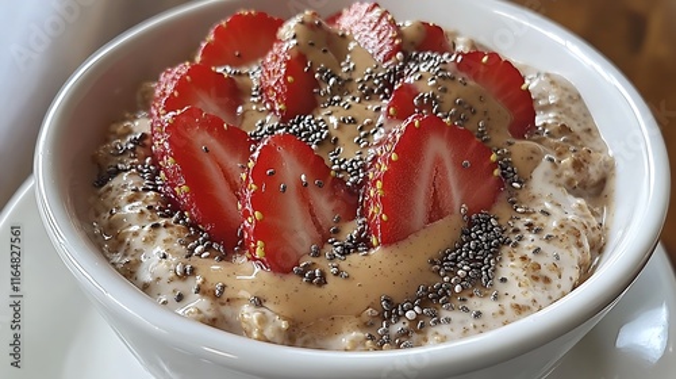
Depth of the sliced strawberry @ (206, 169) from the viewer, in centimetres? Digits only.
28.2
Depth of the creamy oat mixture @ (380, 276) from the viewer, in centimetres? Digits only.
26.2
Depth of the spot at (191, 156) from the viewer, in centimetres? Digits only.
28.2
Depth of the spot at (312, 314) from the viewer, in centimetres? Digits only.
25.7
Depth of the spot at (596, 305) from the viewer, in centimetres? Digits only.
25.0
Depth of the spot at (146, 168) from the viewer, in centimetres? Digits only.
29.4
